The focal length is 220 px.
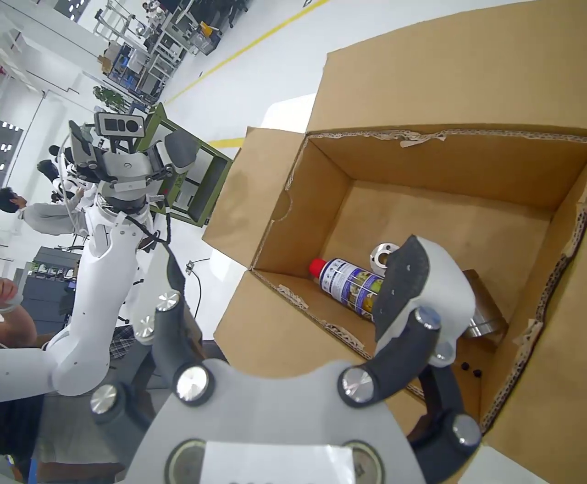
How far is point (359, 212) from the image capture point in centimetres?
41.4

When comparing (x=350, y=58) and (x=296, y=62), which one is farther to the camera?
(x=296, y=62)

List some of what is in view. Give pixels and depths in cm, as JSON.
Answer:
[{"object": "spray can", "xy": [350, 284], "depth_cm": 32.2}, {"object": "box", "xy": [440, 161], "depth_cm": 24.8}]

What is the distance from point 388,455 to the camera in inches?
1.78

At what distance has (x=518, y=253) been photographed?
25.0 centimetres

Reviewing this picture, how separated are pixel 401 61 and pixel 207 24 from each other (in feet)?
13.594

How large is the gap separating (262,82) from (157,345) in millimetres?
2420

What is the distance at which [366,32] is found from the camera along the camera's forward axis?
1.363 m

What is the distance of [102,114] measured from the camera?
0.994 feet

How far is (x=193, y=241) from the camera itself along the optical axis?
2.142 metres

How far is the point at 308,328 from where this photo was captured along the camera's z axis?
24.9 centimetres

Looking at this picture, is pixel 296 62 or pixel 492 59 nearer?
pixel 492 59

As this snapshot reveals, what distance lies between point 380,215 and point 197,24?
4187 millimetres

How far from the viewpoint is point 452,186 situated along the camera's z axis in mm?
292

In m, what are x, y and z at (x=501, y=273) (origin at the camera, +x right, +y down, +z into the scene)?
(0.273, 0.048, 0.256)

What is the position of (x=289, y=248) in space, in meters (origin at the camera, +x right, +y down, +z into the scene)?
(0.004, 0.022, 0.376)

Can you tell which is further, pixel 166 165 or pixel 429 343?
pixel 166 165

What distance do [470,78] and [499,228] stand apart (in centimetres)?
19.5
